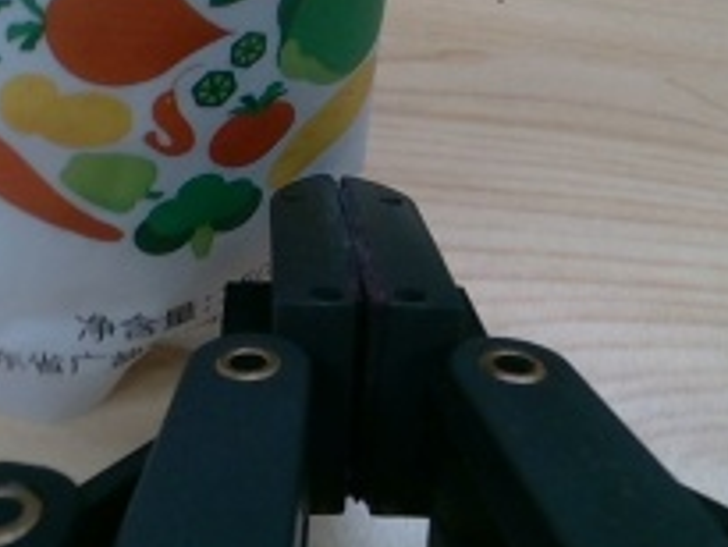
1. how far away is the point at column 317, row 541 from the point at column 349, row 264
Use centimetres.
5.3
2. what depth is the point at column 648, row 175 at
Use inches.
6.7
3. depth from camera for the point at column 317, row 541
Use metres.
0.120
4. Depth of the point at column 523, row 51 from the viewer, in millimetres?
191
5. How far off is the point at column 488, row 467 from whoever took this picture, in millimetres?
66
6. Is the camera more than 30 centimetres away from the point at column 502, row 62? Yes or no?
No.
